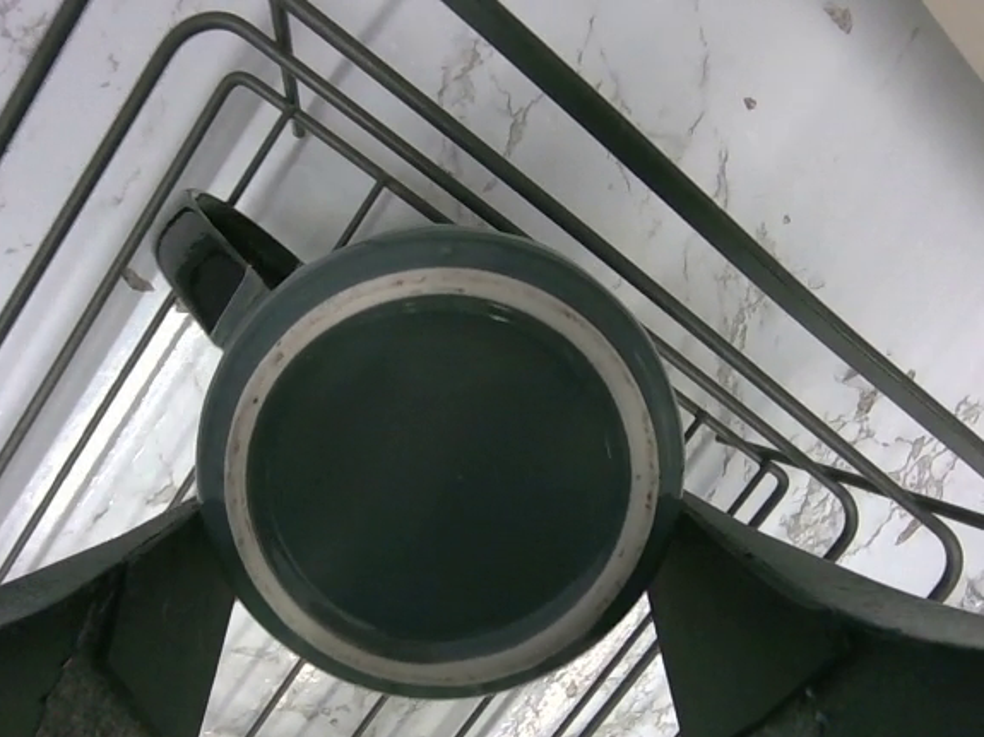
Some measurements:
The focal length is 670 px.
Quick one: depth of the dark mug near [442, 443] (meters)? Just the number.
0.116

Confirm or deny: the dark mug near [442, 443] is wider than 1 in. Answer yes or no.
Yes.

